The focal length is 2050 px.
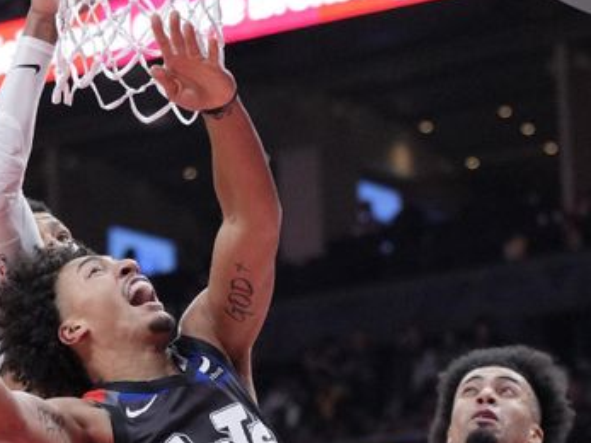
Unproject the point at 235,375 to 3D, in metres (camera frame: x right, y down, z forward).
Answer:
(-0.12, 0.32, 4.19)

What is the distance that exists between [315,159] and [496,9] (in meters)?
3.24

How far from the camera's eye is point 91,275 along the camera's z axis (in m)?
4.14

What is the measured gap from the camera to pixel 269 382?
1974 centimetres

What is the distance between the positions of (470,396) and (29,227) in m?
1.33

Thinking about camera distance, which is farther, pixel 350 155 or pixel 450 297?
pixel 350 155

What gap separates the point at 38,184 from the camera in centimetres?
2465

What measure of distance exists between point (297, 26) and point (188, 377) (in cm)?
1261

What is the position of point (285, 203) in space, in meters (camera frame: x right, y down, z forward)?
(-0.11, -0.20, 22.57)

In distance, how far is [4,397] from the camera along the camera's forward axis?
364 centimetres

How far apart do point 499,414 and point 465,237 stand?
14404mm

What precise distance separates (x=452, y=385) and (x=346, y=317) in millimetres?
14117

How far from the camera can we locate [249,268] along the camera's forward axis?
4226mm

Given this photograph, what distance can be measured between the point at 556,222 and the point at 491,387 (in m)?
14.1

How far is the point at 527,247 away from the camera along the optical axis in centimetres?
1918

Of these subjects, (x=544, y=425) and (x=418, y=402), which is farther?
(x=418, y=402)

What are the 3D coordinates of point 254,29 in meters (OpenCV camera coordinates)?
(-0.33, -1.56, 16.67)

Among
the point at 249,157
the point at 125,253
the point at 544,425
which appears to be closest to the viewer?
the point at 249,157

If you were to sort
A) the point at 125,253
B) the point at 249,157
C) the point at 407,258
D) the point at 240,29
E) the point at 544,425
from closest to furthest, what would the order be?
the point at 249,157 < the point at 544,425 < the point at 240,29 < the point at 407,258 < the point at 125,253

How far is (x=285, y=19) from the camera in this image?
16.5 meters

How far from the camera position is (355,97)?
22927mm

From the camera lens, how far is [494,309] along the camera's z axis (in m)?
18.9
